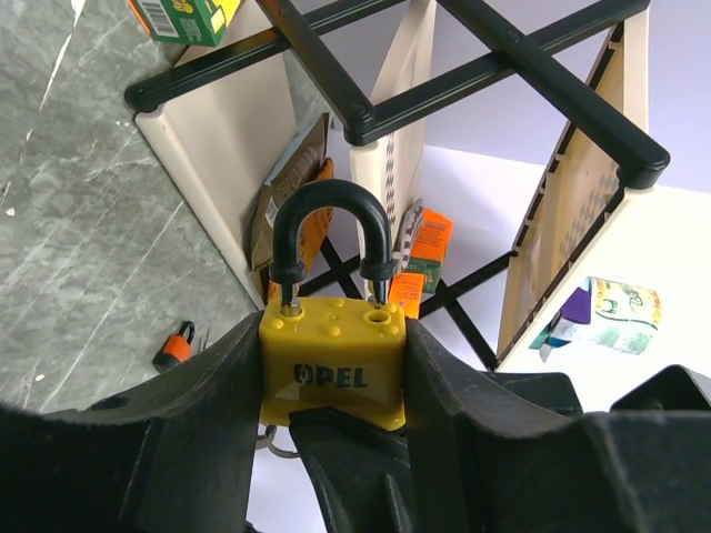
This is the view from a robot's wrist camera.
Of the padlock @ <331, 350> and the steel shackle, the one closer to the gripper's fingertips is the padlock.
